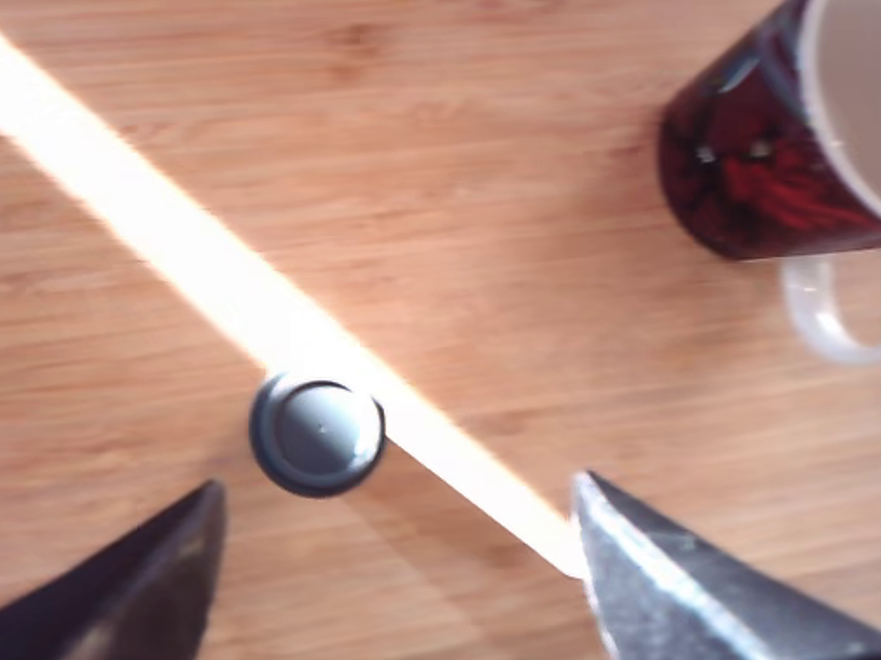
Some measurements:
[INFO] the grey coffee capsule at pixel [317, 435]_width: 3.6 centimeters.
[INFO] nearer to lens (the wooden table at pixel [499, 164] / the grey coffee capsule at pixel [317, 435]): The grey coffee capsule.
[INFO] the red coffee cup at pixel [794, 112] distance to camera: 19.7 centimeters.
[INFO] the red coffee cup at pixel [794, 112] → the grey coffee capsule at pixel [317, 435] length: 14.4 centimeters.
